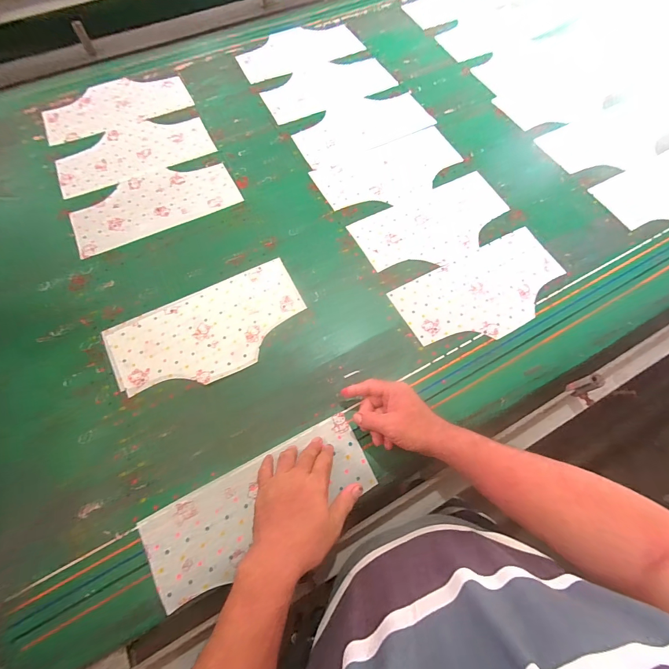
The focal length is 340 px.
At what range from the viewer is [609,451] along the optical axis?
176.0 cm

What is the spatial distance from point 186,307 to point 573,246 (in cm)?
75.7

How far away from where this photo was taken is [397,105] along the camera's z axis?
2.799 ft

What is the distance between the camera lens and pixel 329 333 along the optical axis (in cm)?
60.2

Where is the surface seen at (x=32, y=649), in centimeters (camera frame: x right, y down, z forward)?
(-39.5, 41.2, 44.7)

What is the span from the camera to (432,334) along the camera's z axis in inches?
23.84

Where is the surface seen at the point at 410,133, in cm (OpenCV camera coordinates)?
(18.3, -48.1, 82.0)

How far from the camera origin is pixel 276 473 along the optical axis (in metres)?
0.446

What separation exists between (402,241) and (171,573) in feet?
2.170

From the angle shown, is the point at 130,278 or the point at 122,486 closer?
the point at 122,486

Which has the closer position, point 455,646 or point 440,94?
point 455,646

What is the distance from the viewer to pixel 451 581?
30.4 cm

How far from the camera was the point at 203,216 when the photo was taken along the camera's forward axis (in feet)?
2.333

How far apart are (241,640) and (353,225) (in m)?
0.641

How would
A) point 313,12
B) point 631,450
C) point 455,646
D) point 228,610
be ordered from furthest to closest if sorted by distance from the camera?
point 631,450, point 313,12, point 228,610, point 455,646

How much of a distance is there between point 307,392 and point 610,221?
0.720m

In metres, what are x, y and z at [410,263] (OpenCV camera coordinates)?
(0.148, -0.139, 0.667)

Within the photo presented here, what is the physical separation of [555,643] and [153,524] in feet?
1.574

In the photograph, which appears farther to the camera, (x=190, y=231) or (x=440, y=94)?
(x=440, y=94)

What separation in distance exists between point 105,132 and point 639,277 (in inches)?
47.29

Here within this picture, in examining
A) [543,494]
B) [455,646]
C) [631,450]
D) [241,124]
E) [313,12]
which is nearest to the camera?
[455,646]

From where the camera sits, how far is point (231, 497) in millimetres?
499

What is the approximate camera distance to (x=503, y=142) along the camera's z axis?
793mm
